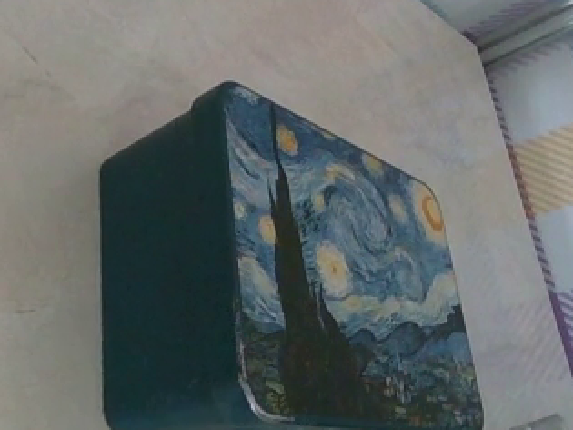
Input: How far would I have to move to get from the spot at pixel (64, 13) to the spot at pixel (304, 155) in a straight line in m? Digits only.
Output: 0.133
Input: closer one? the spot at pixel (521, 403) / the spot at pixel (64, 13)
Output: spot at pixel (64, 13)
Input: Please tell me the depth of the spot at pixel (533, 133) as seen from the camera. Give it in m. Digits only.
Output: 0.866
